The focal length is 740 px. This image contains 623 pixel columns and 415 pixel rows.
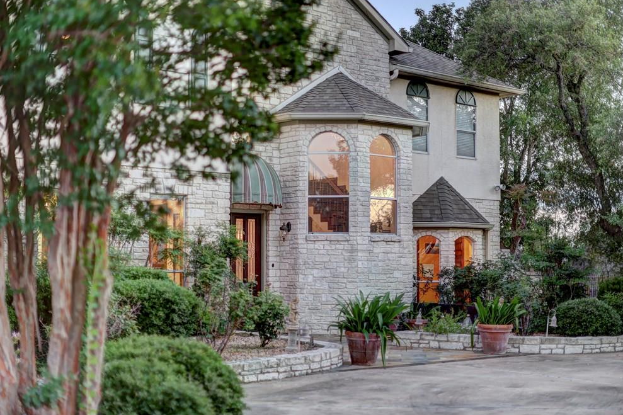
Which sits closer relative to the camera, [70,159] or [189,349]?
[70,159]

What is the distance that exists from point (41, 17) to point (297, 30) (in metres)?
1.52

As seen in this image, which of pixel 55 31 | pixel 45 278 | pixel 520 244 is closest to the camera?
pixel 55 31

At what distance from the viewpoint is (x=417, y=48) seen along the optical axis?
23415 mm

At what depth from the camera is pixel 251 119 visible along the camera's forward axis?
488 cm

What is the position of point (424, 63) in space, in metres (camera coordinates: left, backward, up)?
(-3.28, -21.63, 4.19)

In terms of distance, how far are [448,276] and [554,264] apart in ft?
9.38

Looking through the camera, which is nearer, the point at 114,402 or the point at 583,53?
the point at 114,402

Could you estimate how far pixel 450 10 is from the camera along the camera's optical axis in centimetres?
3492

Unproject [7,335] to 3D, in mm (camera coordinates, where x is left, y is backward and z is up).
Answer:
(2167, -5297, -911)

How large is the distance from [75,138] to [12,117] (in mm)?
1543

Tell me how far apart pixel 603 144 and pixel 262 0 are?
18246 mm

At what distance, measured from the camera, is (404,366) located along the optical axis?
12.2m

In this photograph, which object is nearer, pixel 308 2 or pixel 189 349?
pixel 308 2

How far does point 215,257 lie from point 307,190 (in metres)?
3.68

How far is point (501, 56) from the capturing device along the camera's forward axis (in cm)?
2035

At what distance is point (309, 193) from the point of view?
17.5 m

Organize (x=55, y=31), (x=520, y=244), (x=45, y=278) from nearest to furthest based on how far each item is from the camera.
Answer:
(x=55, y=31)
(x=45, y=278)
(x=520, y=244)

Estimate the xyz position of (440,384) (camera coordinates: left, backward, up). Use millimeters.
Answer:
(-1786, -10327, -2460)

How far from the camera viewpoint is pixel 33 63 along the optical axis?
432cm

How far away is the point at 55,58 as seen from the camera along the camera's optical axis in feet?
16.2

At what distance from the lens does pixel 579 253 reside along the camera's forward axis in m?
17.3

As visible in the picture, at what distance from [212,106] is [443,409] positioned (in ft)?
17.4
